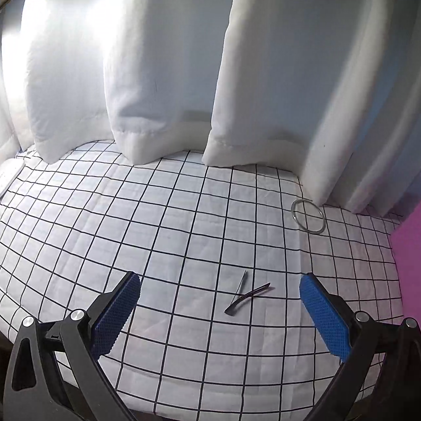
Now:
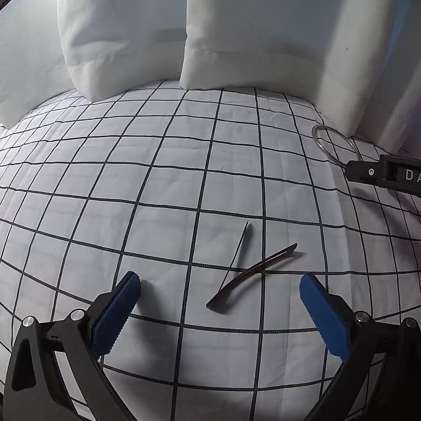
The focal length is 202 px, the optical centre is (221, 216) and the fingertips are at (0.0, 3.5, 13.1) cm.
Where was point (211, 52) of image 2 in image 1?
[228, 145]
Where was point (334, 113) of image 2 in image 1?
[311, 188]
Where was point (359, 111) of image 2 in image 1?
[329, 189]
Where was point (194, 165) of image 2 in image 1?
[216, 234]
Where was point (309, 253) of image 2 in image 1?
[277, 288]
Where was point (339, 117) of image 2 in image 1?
[314, 192]
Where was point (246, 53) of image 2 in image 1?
[252, 143]
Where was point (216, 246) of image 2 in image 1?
[228, 283]
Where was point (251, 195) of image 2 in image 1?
[248, 255]
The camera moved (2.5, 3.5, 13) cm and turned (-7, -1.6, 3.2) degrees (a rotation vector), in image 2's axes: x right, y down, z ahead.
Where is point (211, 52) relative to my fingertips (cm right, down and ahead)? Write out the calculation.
In image 1: (228, 145)
Lens distortion: too large to triangulate
Estimated depth ≈ 18.1 cm
Right of the camera ≈ -1.1 cm
Down from the camera ≈ -19.6 cm
Offset = (right, down, depth) - fingertips = (-1.1, -19.6, 18.1) - (0.0, 3.5, 13.1) = (-1.1, -23.1, 5.0) cm
Between the fingers? no
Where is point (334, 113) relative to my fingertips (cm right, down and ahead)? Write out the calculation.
In image 1: (311, 188)
Lens distortion: too large to triangulate
Estimated depth ≈ 21.7 cm
Right of the camera ≈ 15.4 cm
Down from the camera ≈ -14.1 cm
Offset = (right, down, depth) - fingertips = (15.4, -14.1, 21.7) - (0.0, 3.5, 13.1) = (15.4, -17.6, 8.6) cm
Between the fingers? no
